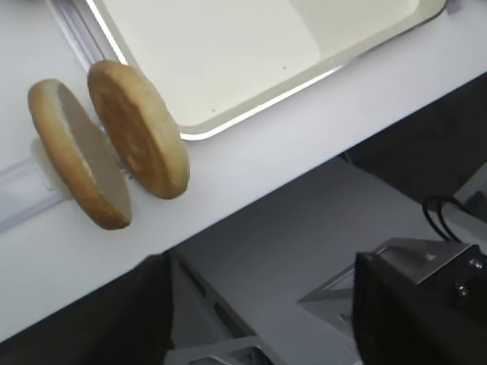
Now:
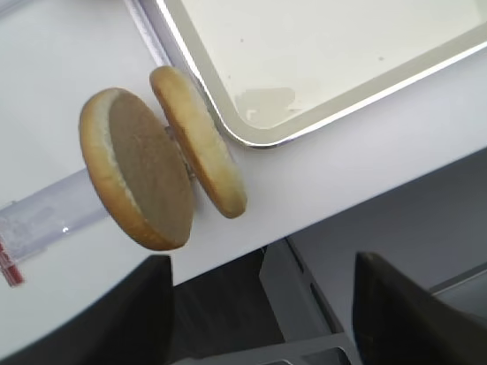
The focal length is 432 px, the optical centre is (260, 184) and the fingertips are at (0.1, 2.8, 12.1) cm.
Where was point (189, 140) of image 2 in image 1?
[142, 115]
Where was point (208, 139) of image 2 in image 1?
[162, 114]
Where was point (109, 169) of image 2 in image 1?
[66, 140]
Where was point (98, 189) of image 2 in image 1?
[55, 159]
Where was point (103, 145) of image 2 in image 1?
[59, 119]
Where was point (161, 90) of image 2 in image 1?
[109, 76]
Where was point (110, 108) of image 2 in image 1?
[58, 91]
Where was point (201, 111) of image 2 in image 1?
[153, 90]
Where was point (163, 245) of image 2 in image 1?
[114, 220]
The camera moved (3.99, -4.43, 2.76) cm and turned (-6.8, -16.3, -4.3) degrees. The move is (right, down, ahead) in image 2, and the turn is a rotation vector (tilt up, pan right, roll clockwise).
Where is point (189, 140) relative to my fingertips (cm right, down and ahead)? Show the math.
Same point in image 1: (142, 115)
Lens distortion: small
With the camera's turn undone = (142, 115) rotated by (6.8, 16.3, 4.3) degrees = (274, 60)
Parallax in x = 274 - 189 = 85 px
Pixels from centre = 274 - 260 = 14 px
Depth = (focal length × move right - pixels from centre × move ahead) / parallax = (432 × 3.99 - 14 × 2.76) / 85 = (1723.68 - 38.64) / 85 = 1685.04 / 85 = 19.8 cm
Right of the camera = (x - centre x) × depth / focal length = (189 - 260) × 19.8 / 432 = -3.3 cm
Down from the camera = (y - centre y) × depth / focal length = (140 - 184) × 19.8 / 432 = -2.0 cm
From the fingertips = (right, down, depth) - fingertips = (-3.3, -2.0, 19.8) - (0.1, 2.8, 12.1) = (-3.4, -4.8, 7.7) cm
Between the fingers? no
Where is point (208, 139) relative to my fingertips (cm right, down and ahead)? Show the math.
Same point in image 1: (162, 114)
Lens distortion: small
With the camera's turn undone = (162, 114) rotated by (6.8, 16.3, 4.3) degrees = (293, 59)
Parallax in x = 293 - 208 = 85 px
Pixels from centre = 293 - 260 = 33 px
Depth = (focal length × move right - pixels from centre × move ahead) / parallax = (432 × 3.99 - 33 × 2.76) / 85 = (1723.68 - 91.08) / 85 = 1632.6 / 85 = 19.2 cm
Right of the camera = (x - centre x) × depth / focal length = (208 - 260) × 19.2 / 432 = -2.3 cm
Down from the camera = (y - centre y) × depth / focal length = (139 - 184) × 19.2 / 432 = -2.0 cm
From the fingertips = (right, down, depth) - fingertips = (-2.3, -2.0, 19.2) - (0.1, 2.8, 12.1) = (-2.4, -4.8, 7.1) cm
Between the fingers? no
